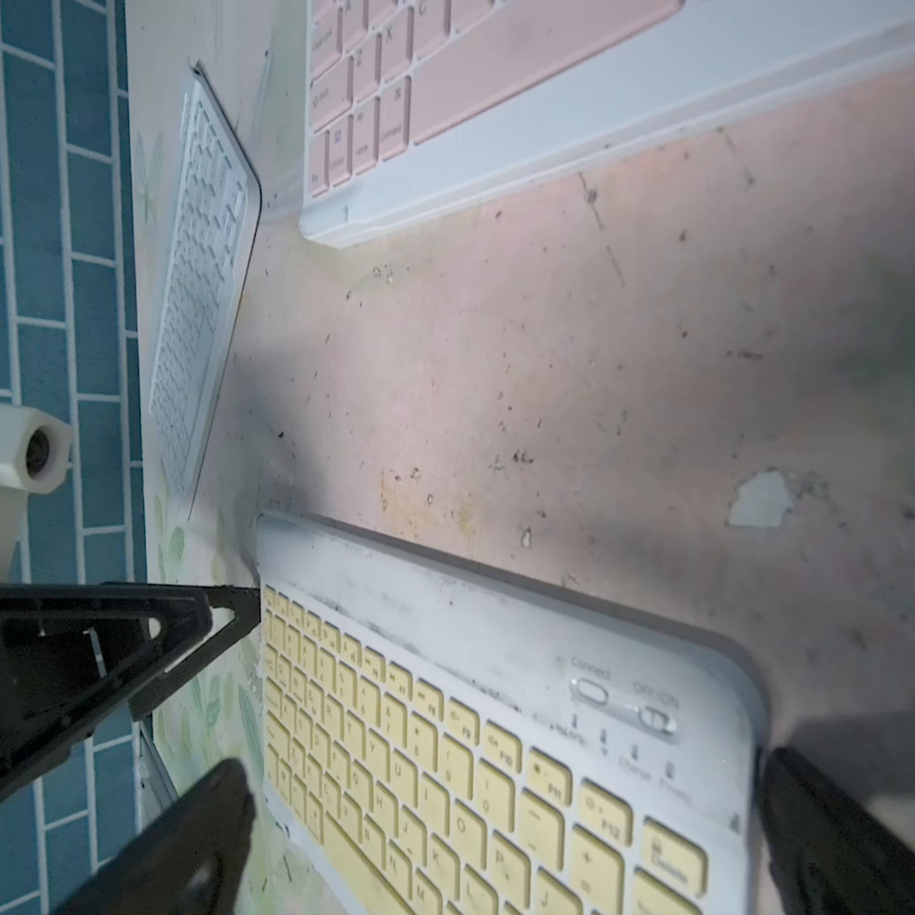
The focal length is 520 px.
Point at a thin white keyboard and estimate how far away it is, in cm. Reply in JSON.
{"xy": [216, 222], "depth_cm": 30.9}
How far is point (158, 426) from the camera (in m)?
0.448
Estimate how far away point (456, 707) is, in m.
0.150
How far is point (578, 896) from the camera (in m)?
0.118
